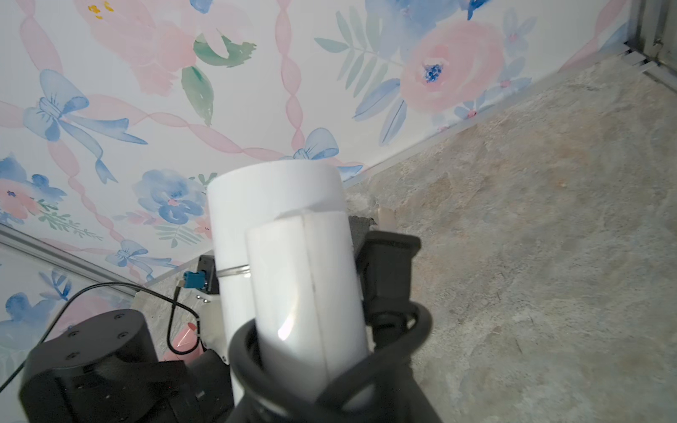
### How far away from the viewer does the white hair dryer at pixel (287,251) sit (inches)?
2.9 inches

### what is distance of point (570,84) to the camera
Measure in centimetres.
42.2 centimetres

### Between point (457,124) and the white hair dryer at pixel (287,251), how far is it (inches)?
18.2 inches

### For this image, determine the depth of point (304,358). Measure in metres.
0.068 metres

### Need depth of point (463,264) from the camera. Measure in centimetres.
36.0 centimetres

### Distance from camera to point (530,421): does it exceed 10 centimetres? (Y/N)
Y

